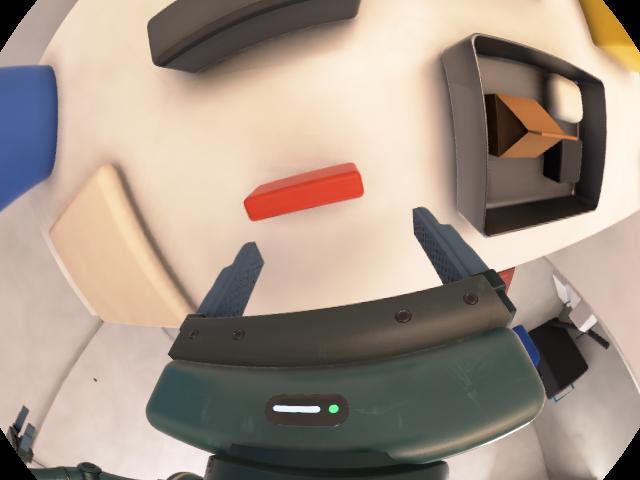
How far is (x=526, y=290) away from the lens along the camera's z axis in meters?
1.419

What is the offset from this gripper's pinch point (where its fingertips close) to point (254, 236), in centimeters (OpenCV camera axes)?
(-7.5, -0.2, 6.6)

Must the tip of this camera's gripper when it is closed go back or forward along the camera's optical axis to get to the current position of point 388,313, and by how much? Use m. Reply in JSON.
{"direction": "back", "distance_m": 0.095}

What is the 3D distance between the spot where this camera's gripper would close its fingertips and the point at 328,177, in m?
0.042

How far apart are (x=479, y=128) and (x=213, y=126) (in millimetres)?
214

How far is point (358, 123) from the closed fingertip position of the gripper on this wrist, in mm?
95

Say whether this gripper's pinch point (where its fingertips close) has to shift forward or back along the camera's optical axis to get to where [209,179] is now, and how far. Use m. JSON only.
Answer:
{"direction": "forward", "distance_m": 0.038}

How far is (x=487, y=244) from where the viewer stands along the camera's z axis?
0.680ft

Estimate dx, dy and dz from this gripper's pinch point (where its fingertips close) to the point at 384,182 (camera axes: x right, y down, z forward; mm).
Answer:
(47, -48, 32)

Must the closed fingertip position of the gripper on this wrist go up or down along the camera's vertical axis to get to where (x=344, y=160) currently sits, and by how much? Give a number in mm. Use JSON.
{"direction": "up", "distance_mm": 64}

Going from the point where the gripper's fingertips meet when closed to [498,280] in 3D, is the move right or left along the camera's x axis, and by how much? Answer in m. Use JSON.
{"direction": "right", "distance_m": 0.058}

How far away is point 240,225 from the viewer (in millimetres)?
213

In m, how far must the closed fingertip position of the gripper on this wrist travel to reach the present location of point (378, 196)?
0.068

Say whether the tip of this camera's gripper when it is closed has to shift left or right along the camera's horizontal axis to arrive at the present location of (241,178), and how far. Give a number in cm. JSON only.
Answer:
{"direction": "left", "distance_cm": 8.0}

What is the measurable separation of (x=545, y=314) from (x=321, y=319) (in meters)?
3.286

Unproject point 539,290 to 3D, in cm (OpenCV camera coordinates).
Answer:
(219.4, 50.5, 142.1)

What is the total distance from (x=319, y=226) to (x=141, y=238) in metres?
0.212

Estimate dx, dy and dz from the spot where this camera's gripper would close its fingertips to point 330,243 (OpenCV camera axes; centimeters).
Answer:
(0.1, 0.5, 6.5)

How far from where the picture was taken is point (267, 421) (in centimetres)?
3.7

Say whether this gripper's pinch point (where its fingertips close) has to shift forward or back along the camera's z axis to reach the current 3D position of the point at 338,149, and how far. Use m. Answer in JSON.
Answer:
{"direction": "forward", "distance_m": 0.021}
